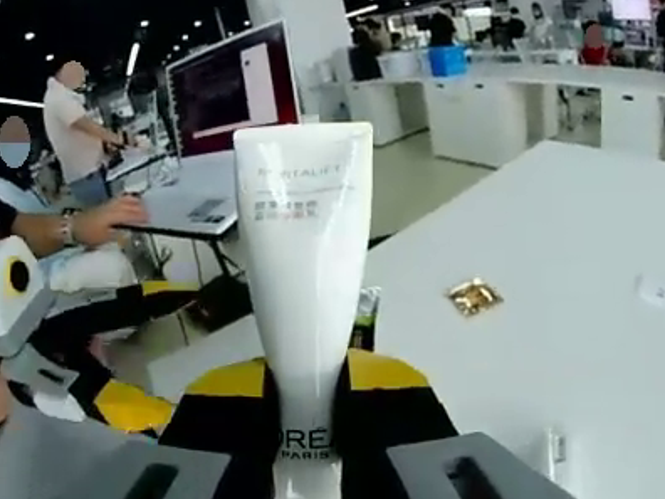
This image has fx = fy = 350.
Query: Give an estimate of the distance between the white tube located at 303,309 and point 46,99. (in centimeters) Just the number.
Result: 240.2
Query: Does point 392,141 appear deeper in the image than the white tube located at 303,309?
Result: yes
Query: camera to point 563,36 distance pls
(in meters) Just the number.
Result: 3.745
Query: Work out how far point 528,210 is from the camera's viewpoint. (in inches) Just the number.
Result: 25.1
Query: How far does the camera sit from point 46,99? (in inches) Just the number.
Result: 59.1
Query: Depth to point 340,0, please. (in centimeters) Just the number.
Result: 400.2
